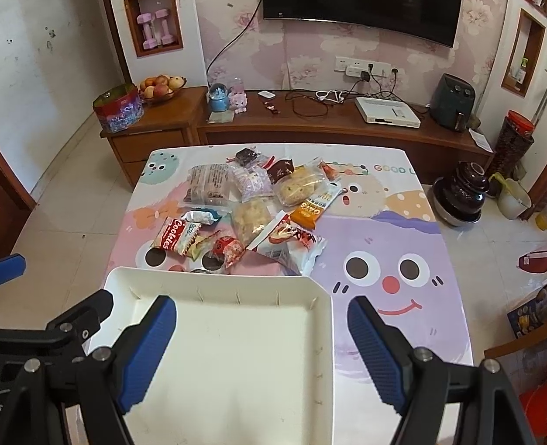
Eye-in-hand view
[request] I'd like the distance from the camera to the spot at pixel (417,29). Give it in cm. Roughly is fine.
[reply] 101 centimetres.
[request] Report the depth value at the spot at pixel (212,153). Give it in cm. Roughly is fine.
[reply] 62 centimetres.
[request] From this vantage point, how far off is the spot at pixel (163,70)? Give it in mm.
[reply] 1234 millimetres.
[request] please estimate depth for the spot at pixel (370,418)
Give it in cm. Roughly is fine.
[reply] 28 centimetres.
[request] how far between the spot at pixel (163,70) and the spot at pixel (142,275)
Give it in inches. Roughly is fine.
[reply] 53 inches.
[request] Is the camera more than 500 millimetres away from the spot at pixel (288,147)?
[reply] Yes.
